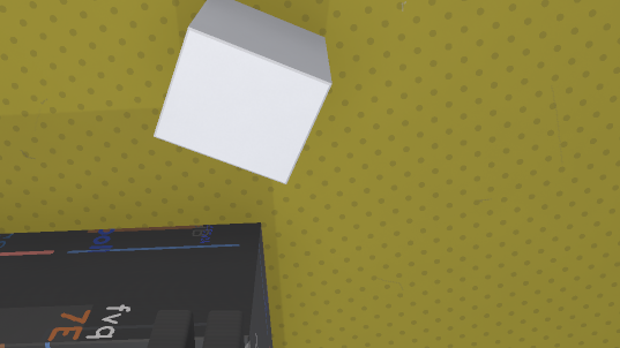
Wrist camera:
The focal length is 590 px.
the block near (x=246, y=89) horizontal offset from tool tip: 1.0 cm right.
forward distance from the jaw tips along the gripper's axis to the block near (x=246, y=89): 8.2 cm.
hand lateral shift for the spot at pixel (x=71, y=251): 9.1 cm left.
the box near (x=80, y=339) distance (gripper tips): 11.0 cm.
